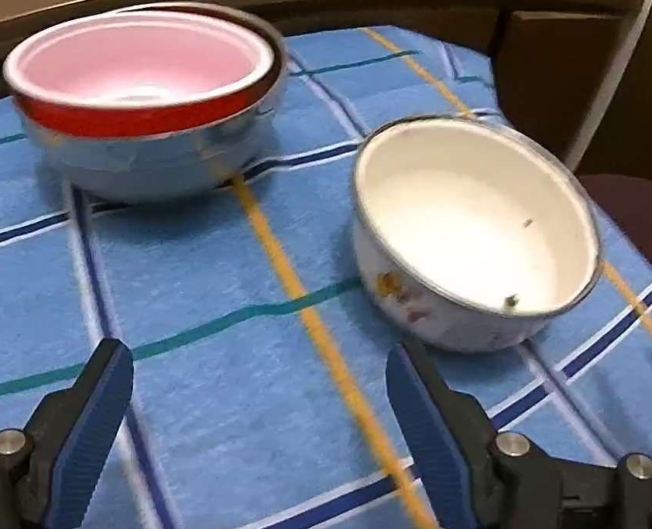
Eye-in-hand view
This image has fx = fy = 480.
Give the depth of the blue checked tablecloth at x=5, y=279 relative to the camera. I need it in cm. 17.3cm
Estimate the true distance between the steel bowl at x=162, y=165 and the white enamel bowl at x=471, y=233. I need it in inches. 5.6in
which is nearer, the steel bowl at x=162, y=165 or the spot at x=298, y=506 The spot at x=298, y=506
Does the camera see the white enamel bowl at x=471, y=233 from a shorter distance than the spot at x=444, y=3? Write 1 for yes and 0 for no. 1
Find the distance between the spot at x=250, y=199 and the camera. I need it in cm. 22.2cm
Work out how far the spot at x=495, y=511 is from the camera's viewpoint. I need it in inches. 2.7in
